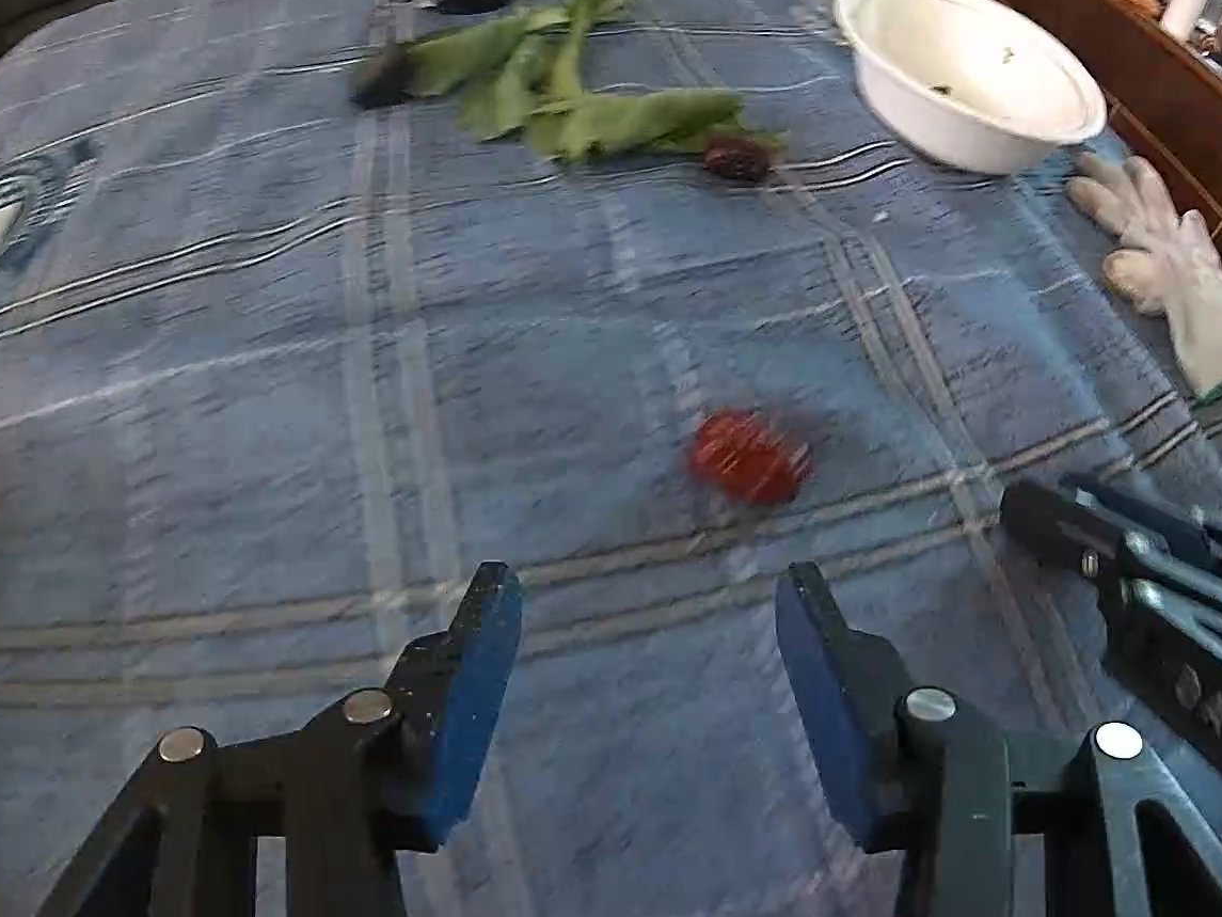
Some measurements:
If this photo were printed on thin paper and held up to a light, would the dark red fruit at [738, 452] look to the right or left of the white work glove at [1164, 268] when seen from the back? Right
Sweeping your eyes left to right across the picture, which one do you see second, the dark red fruit at [738, 452] or the white work glove? The white work glove
If the camera rolled a half turn around its lens axis, which side of the image would the blue plaid cloth at [227, 356] be on, left or right? Right
